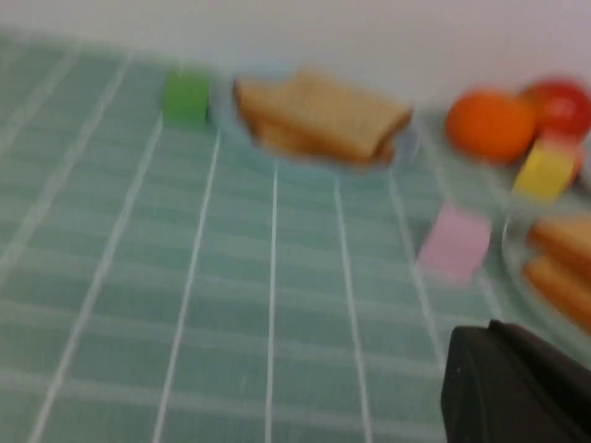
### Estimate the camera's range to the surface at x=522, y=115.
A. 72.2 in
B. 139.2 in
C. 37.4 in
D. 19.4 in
D

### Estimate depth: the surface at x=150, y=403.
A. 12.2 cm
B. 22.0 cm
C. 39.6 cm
B

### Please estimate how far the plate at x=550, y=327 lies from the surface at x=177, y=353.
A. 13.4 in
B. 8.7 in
B

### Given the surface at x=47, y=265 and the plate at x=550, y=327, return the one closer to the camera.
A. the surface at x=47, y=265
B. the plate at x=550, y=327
A

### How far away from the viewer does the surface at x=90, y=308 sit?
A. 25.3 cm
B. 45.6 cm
A

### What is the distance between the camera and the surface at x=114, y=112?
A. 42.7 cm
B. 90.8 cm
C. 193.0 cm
A

